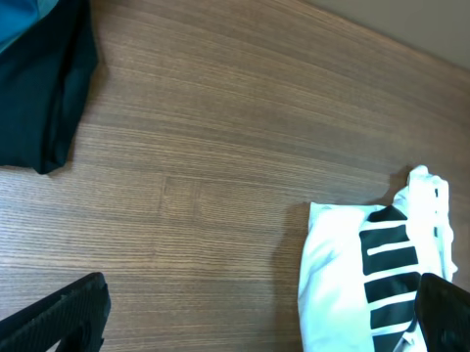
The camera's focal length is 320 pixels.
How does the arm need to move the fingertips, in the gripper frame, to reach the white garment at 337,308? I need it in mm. 79 millimeters right; 208 millimeters down; 176 millimeters forward.
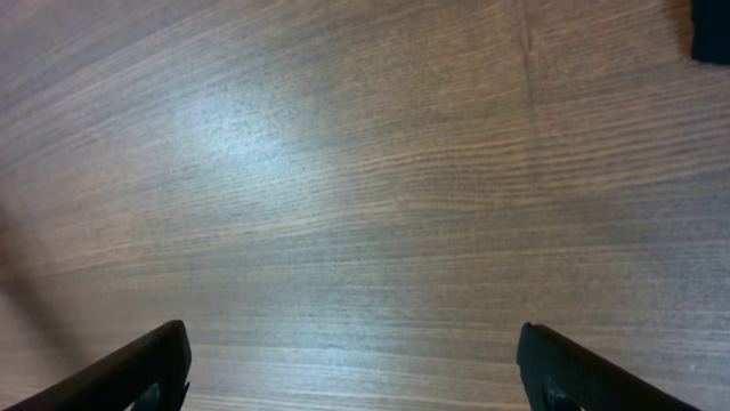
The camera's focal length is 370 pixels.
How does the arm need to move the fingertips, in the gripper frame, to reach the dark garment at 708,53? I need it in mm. 142 millimeters right; 65 millimeters up; 92 millimeters forward.
